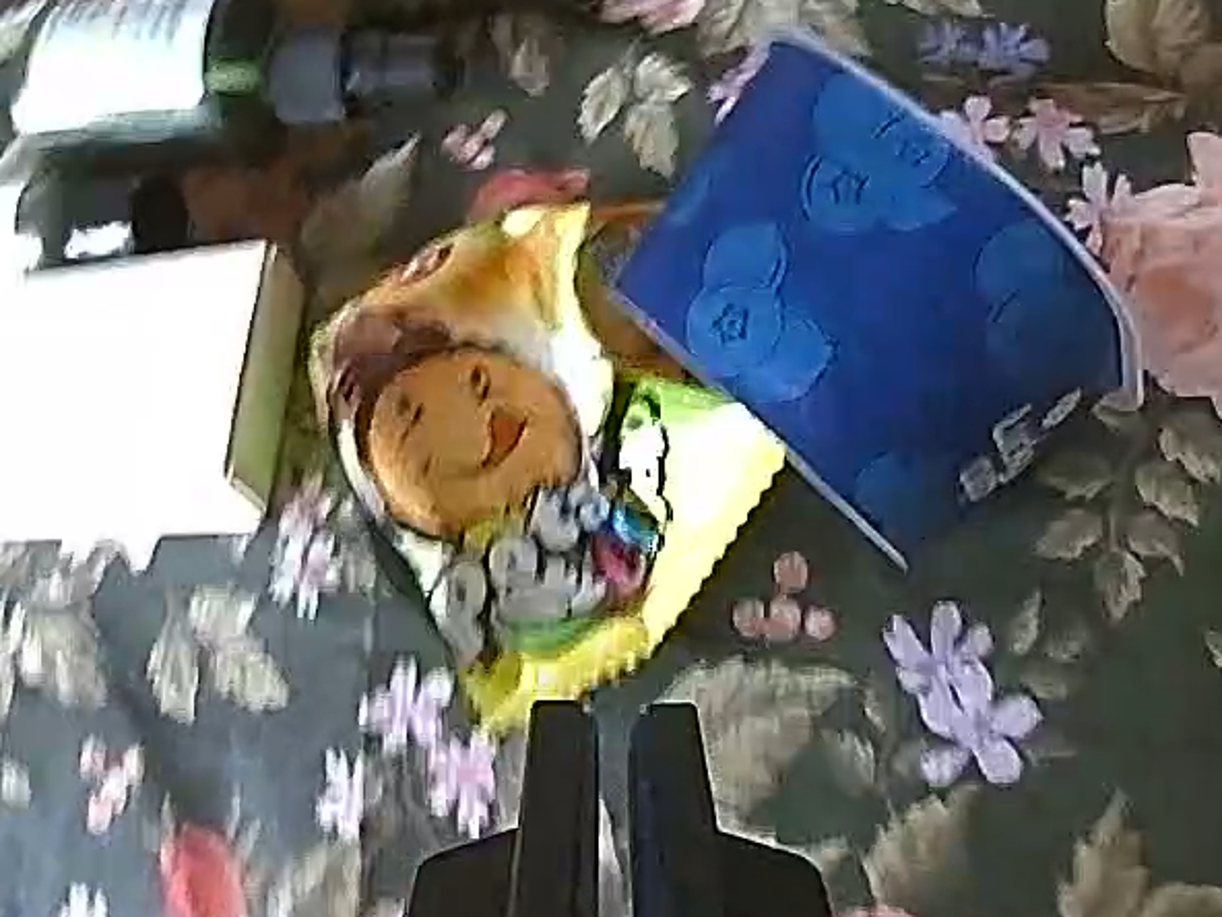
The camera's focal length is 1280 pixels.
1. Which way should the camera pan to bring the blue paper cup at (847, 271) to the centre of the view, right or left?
Right.
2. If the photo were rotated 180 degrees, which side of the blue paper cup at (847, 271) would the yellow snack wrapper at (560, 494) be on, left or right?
Right.
